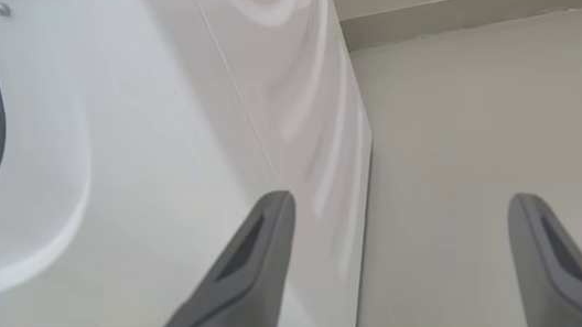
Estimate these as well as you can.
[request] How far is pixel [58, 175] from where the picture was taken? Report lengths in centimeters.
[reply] Roughly 43.4 centimeters.
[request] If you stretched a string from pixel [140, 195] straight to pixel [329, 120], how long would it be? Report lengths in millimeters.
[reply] That's roughly 277 millimeters.
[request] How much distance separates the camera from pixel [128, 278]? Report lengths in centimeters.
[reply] Around 47.6 centimeters.
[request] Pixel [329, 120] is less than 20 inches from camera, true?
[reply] no
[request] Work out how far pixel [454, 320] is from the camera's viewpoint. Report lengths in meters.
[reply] The camera is 0.582 meters from pixel [454, 320].
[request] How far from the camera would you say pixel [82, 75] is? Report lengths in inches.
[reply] The camera is 13.9 inches from pixel [82, 75].
